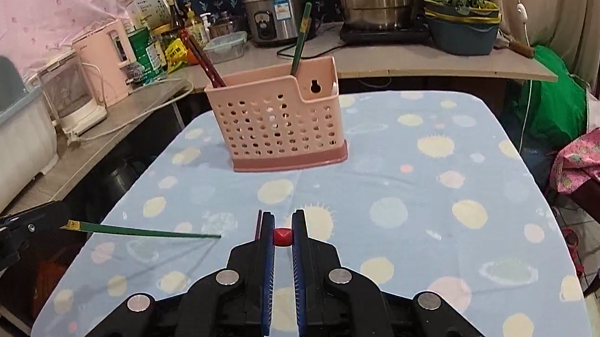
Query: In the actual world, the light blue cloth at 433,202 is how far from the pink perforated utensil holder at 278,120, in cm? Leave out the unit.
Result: 23.4
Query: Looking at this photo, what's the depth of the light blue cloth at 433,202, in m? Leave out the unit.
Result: 0.316
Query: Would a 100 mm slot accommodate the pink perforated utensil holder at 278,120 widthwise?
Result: No.
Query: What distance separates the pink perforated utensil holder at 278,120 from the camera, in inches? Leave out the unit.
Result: 15.8
